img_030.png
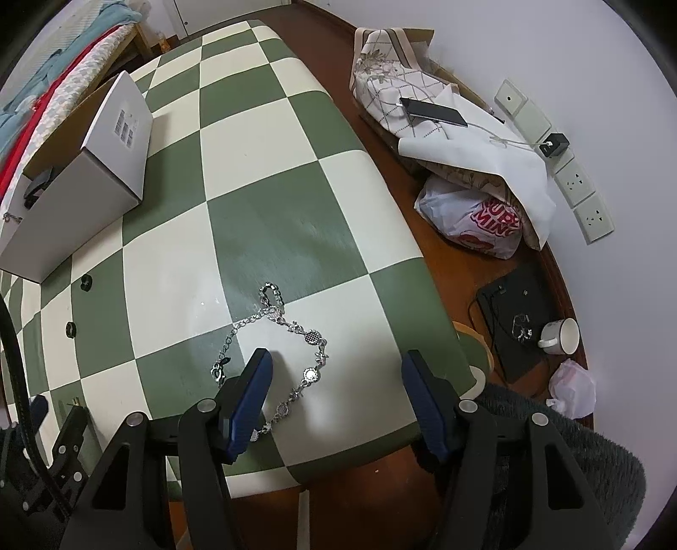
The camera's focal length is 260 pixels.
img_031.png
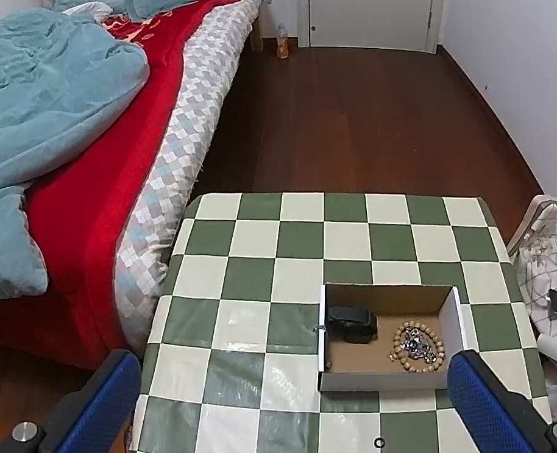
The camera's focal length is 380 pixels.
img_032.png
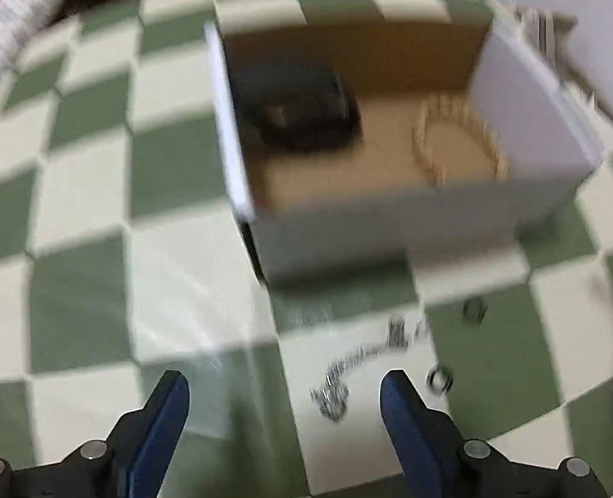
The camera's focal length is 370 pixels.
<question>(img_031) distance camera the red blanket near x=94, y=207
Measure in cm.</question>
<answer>approx. 62.2 centimetres</answer>
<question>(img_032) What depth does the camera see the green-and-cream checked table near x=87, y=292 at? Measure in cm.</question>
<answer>approx. 18.3 centimetres</answer>
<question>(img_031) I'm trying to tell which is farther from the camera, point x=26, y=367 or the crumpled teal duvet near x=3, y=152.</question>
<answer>point x=26, y=367</answer>
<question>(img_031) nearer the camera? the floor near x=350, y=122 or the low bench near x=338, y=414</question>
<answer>the low bench</answer>
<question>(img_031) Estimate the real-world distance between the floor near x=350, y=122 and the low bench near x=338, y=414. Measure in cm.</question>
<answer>approx. 144.8 centimetres</answer>
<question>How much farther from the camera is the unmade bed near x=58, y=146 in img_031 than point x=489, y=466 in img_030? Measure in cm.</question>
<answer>62.8 centimetres</answer>
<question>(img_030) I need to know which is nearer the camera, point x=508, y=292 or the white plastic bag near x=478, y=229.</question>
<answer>the white plastic bag near x=478, y=229</answer>
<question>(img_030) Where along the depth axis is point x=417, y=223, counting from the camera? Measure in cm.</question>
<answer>approx. 61.6 centimetres</answer>
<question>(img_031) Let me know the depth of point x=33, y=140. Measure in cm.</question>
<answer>approx. 64.1 centimetres</answer>
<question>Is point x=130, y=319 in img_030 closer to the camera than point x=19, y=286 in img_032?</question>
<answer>yes</answer>
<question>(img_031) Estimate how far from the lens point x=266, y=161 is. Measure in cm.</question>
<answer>approx. 147.8 centimetres</answer>
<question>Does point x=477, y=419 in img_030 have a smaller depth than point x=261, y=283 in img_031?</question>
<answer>yes</answer>
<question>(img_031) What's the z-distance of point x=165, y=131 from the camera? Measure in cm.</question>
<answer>approx. 82.5 centimetres</answer>
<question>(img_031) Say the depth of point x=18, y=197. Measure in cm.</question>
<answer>approx. 55.9 centimetres</answer>
